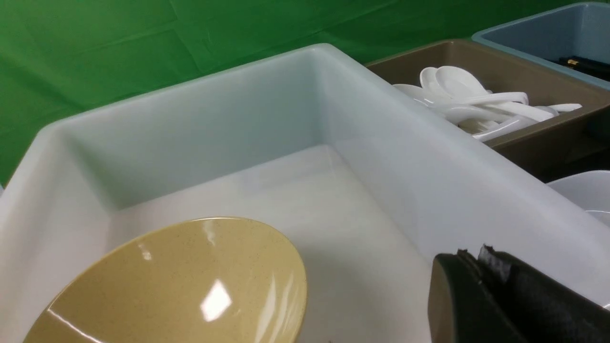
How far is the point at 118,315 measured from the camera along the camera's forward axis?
37.6 centimetres

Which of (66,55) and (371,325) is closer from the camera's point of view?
(371,325)

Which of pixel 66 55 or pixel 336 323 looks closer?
pixel 336 323

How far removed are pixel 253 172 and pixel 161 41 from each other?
21.8cm

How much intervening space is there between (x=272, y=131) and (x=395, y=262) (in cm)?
28.3

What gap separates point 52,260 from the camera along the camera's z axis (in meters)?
0.413

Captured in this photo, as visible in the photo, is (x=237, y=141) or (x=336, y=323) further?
(x=237, y=141)

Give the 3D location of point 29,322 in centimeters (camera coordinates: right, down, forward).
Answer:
(-22.2, 11.7, 34.6)

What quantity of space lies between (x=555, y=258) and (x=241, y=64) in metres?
0.493

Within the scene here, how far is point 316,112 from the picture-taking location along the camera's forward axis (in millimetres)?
631

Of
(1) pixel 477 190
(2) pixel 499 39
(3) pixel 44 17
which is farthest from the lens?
(2) pixel 499 39

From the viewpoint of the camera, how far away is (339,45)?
655 millimetres

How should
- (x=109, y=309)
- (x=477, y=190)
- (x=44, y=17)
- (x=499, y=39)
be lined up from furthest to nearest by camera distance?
(x=499, y=39) → (x=44, y=17) → (x=109, y=309) → (x=477, y=190)

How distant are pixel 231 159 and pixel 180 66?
0.482 ft

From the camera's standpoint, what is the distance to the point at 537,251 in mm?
267

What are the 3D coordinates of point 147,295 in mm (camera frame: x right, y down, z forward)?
(-145, 108, 393)

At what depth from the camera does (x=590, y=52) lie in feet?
2.301

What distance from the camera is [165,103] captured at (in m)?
0.561

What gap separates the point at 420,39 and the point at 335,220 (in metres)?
0.356

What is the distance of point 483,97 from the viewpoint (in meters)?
0.505

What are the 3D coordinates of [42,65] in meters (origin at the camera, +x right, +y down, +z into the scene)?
(-0.338, -0.143, 0.555)

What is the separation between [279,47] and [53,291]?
0.423m

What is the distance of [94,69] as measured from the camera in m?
0.575
